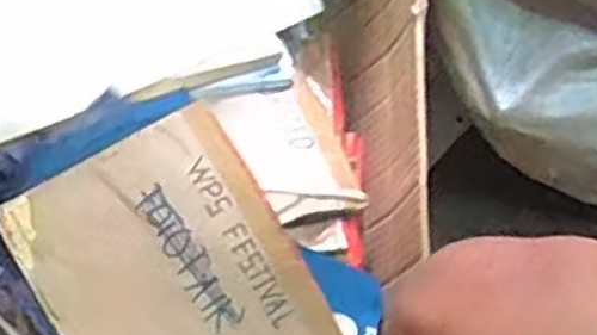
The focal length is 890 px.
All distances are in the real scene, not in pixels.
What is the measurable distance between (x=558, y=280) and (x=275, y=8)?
500 mm

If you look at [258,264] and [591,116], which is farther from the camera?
[591,116]

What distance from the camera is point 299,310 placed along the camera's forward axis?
63.1cm

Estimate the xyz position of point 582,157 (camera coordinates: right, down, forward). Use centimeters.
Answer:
(23.0, -0.7, 74.1)

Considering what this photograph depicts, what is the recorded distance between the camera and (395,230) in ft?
2.267

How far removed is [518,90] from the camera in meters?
0.709

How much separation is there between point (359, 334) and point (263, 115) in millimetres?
187

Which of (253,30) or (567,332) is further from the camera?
(253,30)

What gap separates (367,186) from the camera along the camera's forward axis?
28.63 inches

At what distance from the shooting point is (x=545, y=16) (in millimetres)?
711

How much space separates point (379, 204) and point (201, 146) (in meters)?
0.168

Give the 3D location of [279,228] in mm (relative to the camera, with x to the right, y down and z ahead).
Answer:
(-13, 44, 640)

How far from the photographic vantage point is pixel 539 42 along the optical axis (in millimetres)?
709

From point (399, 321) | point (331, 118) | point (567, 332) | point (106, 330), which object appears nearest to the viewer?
point (567, 332)

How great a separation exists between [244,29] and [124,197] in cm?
23.4

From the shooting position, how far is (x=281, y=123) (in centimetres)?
70.8

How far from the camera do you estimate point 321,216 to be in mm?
673

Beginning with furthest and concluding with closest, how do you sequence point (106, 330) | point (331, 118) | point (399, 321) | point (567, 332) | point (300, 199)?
point (331, 118)
point (300, 199)
point (106, 330)
point (399, 321)
point (567, 332)

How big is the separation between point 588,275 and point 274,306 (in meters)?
0.352

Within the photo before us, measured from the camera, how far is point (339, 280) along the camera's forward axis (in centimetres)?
65.9

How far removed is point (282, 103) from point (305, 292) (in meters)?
0.167

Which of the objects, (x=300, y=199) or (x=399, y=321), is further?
(x=300, y=199)

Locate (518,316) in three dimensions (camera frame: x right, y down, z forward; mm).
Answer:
(71, 48, 291)
